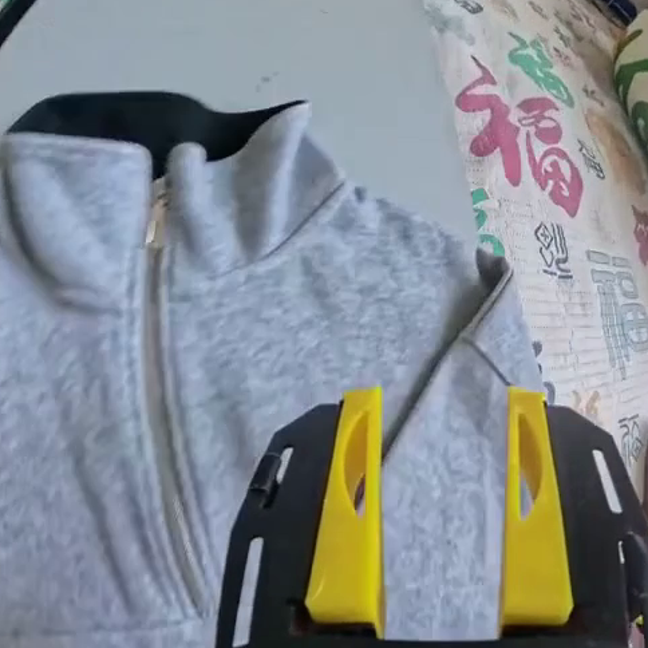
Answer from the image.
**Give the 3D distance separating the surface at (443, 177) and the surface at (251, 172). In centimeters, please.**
21.3 cm

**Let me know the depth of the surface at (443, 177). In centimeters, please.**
38.3 cm

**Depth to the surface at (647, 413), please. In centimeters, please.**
42.7 cm

